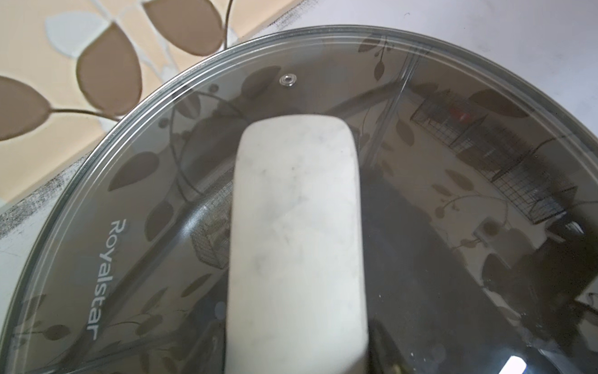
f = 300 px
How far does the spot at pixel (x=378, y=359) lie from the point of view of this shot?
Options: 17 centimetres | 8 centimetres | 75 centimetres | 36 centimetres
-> 8 centimetres
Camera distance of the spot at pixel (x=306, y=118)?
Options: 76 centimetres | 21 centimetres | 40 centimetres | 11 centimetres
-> 11 centimetres
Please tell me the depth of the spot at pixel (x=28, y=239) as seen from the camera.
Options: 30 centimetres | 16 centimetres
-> 30 centimetres
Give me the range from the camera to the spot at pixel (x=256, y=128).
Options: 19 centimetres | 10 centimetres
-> 10 centimetres
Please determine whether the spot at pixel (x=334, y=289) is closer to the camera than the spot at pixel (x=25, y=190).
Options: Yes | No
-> Yes
